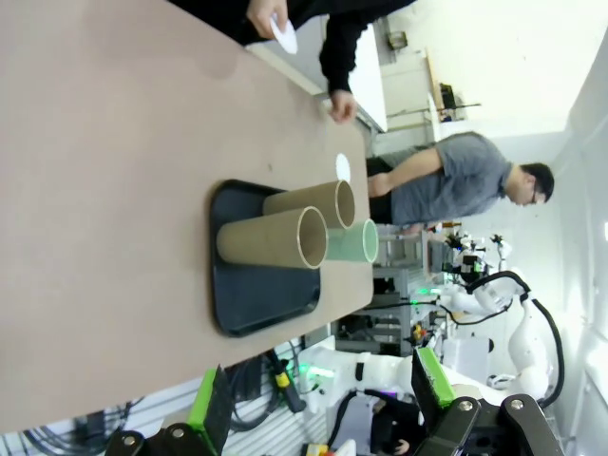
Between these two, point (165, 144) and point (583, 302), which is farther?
point (583, 302)

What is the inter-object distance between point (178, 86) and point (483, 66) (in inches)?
179.22

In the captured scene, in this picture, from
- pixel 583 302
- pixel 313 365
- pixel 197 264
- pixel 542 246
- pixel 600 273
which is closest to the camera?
pixel 197 264

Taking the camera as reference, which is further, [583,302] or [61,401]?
[583,302]

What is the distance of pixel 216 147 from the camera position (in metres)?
0.534

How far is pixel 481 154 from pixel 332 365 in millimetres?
1077

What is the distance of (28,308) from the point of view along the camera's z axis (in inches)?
10.68

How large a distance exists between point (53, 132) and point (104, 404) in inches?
12.81

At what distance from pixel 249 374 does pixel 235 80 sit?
656mm

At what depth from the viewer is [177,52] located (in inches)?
17.82

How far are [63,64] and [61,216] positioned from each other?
0.589 ft

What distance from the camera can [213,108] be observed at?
0.526m

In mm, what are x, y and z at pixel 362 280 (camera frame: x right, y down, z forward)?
(188, 151, 1080)

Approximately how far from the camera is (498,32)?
11.586ft

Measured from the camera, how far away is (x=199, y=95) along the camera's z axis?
49.7cm

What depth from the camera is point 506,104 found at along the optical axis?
3.592 metres

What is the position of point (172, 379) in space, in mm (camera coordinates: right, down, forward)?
(-186, 208, 437)

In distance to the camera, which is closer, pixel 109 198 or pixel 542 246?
pixel 109 198

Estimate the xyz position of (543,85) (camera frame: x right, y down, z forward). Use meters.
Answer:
(3.012, -1.844, 3.290)

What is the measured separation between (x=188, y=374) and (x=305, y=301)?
35.2cm

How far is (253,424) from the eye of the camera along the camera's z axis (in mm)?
817

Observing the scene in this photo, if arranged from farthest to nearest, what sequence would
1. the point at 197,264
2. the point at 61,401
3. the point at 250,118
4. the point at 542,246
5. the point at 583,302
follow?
the point at 542,246
the point at 583,302
the point at 250,118
the point at 197,264
the point at 61,401

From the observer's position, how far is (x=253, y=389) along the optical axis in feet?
2.658
